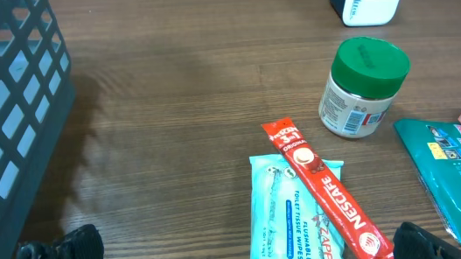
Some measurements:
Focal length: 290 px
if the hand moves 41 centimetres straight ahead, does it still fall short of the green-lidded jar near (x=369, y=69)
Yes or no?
no

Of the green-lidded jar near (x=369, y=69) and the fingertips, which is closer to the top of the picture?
the green-lidded jar near (x=369, y=69)

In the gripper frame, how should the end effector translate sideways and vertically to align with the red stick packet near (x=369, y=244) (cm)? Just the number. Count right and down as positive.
[8.5, 8.2]

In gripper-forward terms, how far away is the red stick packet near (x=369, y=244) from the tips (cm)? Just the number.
7.6

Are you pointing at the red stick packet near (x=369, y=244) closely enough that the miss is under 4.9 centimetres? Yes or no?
no

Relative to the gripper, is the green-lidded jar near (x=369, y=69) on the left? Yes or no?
no

